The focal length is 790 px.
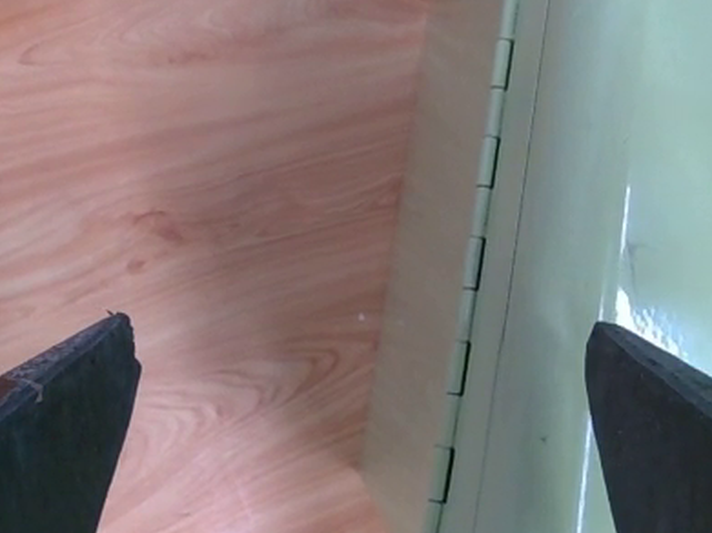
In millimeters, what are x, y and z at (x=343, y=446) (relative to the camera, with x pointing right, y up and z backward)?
(-6, -80, -354)

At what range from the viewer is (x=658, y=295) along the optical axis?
164 mm

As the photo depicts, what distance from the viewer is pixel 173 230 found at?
1.160ft

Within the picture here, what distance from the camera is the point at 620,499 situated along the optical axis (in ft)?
0.424

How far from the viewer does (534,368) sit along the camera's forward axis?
16.7cm

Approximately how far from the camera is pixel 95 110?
35.4 cm

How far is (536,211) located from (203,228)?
214 mm

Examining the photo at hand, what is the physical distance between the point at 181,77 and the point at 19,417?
0.284 meters

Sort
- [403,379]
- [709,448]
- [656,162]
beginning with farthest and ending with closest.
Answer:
[403,379] → [656,162] → [709,448]

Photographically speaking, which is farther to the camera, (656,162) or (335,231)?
(335,231)

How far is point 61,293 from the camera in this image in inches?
13.67

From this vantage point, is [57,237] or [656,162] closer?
[656,162]

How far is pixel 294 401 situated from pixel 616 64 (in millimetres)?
229

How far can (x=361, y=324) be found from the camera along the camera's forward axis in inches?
14.09

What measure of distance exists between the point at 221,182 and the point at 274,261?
43mm

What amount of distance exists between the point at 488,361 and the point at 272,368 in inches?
7.58

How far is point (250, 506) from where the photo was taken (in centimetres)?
34.8

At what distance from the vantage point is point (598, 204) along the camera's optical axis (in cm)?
16.6

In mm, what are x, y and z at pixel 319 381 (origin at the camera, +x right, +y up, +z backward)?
(-16, -51, -355)

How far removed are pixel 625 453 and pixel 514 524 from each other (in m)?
0.045

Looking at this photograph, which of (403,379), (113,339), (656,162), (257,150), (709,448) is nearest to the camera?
(709,448)

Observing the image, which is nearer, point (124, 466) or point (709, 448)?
point (709, 448)

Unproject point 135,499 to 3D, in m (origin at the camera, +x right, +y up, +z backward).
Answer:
(-0.095, -0.101, -0.344)
